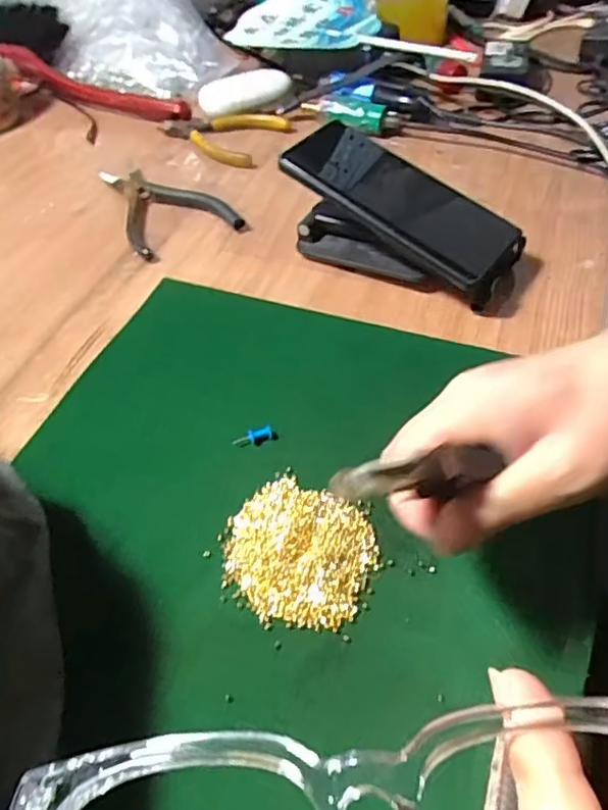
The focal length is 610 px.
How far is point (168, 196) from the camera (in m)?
0.50
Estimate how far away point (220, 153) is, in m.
0.56
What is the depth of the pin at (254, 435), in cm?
34.8
